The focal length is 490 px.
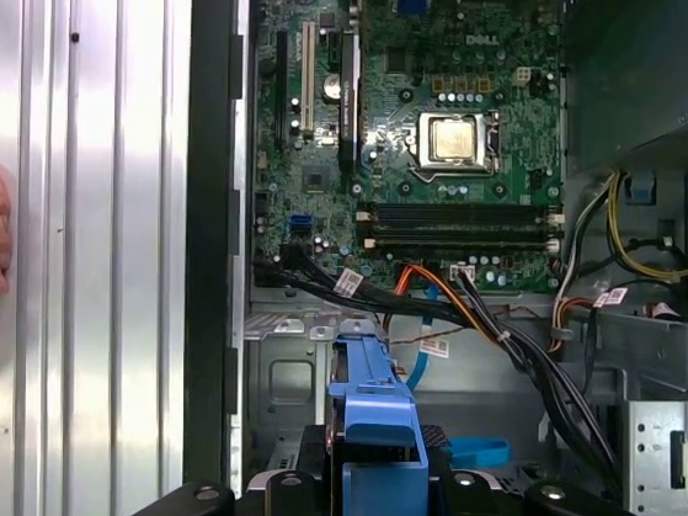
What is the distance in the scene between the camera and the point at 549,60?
0.395 meters

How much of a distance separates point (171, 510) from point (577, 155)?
38.2cm

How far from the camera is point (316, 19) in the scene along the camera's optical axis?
0.393 metres

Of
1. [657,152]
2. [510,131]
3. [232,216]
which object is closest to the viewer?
[232,216]

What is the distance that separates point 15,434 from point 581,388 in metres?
0.442

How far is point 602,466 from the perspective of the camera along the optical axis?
27.4 centimetres

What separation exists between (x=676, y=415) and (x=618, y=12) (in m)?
0.260

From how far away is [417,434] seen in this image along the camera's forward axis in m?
0.126

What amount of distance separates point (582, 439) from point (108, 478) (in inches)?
14.21

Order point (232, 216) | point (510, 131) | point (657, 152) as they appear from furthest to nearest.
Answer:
point (510, 131), point (657, 152), point (232, 216)

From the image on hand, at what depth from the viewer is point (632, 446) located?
241mm

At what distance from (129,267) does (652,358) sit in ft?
1.245

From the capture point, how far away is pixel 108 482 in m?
0.397

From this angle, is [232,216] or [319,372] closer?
[232,216]

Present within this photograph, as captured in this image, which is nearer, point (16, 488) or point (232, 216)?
point (232, 216)

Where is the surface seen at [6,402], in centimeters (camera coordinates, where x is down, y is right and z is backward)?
(12.0, -28.1, -39.8)

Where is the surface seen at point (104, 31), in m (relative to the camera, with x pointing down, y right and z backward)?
(-0.193, -0.205, -0.411)

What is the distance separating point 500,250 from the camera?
38.5 cm

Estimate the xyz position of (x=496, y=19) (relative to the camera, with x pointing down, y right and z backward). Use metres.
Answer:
(-0.194, 0.124, -0.395)

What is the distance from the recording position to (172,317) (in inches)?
15.85

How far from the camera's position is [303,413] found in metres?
0.397

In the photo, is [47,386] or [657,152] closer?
[657,152]

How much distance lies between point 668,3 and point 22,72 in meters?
0.477
